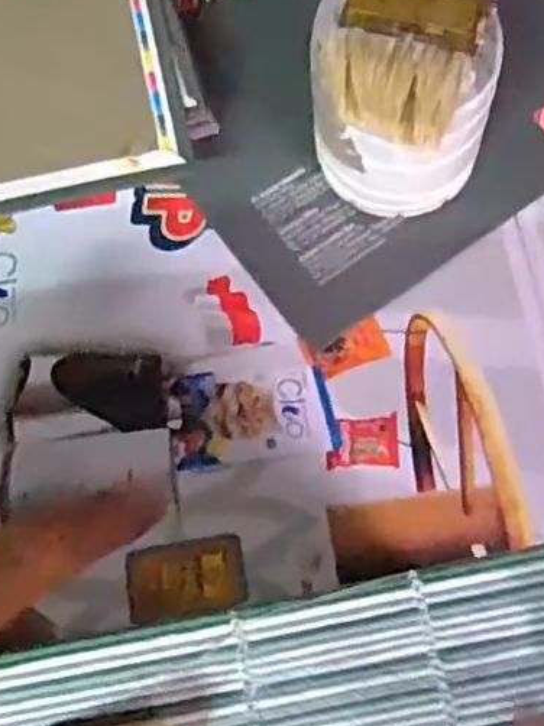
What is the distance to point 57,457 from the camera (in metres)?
0.423

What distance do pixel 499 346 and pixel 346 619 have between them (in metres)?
0.268

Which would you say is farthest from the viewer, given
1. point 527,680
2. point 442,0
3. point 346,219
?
point 346,219

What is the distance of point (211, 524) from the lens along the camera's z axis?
1.341ft

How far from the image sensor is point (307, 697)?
179mm

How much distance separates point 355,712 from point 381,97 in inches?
9.83

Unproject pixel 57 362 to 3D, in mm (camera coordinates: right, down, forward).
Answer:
(-105, -1, 441)

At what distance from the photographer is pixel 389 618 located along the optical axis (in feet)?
0.600

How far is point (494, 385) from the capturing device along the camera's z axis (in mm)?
419

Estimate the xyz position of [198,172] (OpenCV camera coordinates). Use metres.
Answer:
(-0.039, -0.103, 0.469)

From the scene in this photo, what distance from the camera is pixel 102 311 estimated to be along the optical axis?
17.63 inches

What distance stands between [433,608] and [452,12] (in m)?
0.271

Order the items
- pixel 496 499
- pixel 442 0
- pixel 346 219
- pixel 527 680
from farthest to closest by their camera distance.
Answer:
pixel 346 219, pixel 496 499, pixel 442 0, pixel 527 680

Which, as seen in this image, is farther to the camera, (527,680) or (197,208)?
(197,208)

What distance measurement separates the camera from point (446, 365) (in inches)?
16.74

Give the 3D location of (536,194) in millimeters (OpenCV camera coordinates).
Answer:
(142, -91, 453)

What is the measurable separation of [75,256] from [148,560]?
16.1cm

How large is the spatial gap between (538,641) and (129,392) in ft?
0.940

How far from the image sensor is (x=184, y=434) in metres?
0.424

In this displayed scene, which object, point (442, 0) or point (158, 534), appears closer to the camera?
point (442, 0)

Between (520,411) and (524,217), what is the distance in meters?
0.107

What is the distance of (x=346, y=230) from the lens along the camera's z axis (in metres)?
0.453

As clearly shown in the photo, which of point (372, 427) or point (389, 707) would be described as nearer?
point (389, 707)
